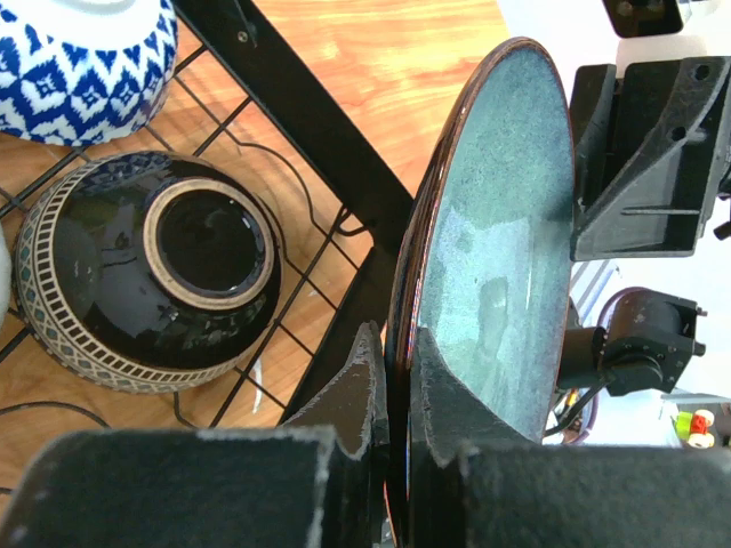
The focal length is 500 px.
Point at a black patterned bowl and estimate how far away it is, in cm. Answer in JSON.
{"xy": [149, 276], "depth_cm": 17.8}
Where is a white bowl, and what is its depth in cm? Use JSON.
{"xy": [48, 69], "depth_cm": 18.5}
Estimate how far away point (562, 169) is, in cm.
23.0
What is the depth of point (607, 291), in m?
0.719
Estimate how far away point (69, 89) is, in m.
0.193
